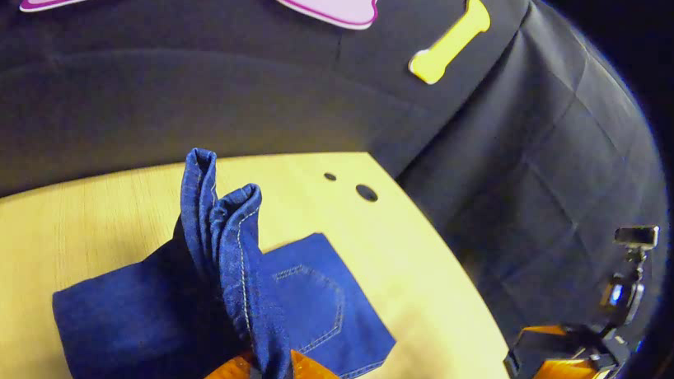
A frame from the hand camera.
Report the depth value at point (266, 242). Use cm.

Somewhere near 24.1cm.

Am I right that point (321, 191) is closer to the camera than point (310, 59), or not? Reply YES or NO.

NO

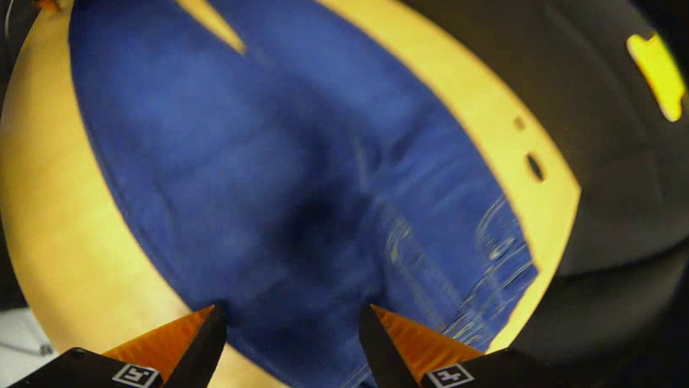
Report the depth value at point (301, 40). Use cm.

Somewhere near 24.5cm.

Am I right that point (454, 143) is closer to the camera than point (436, 275), or not? Reply YES or NO.

NO

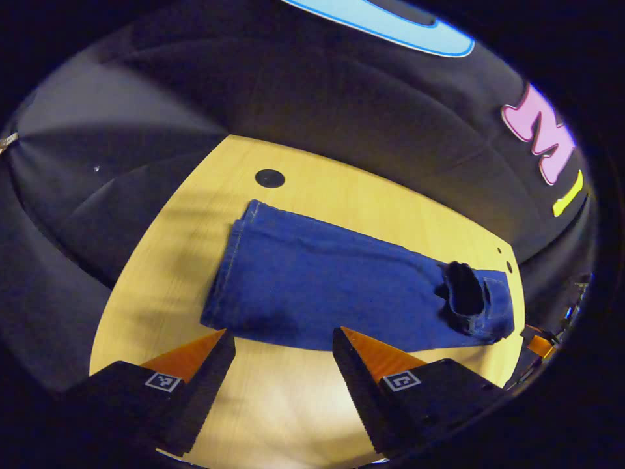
Report the depth value at the jeans seen at (324, 293). Use cm.

Somewhere near 25.7cm.

Am I right that point (416, 213) is closer to the camera than point (155, 271), or not? Reply YES or NO.

NO

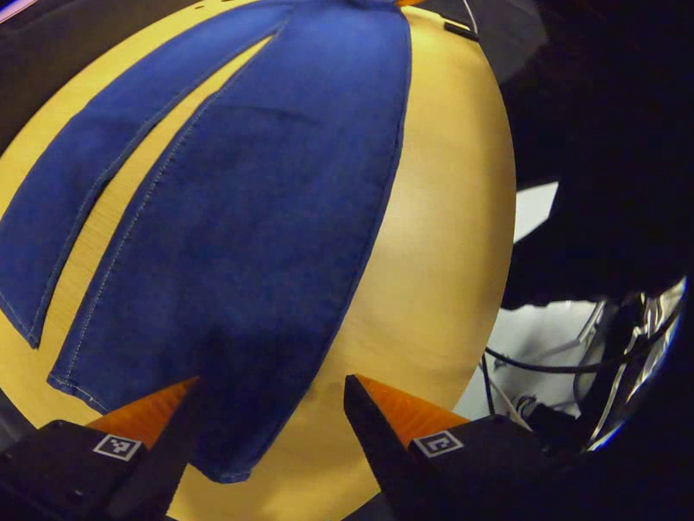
Report the depth value at the yellow table seen at (449, 226). Use cm.

Somewhere near 19.1cm.

Am I right that the jeans seen at (241, 200) is closer to the camera than point (391, 423), or not? Reply YES or NO.

NO

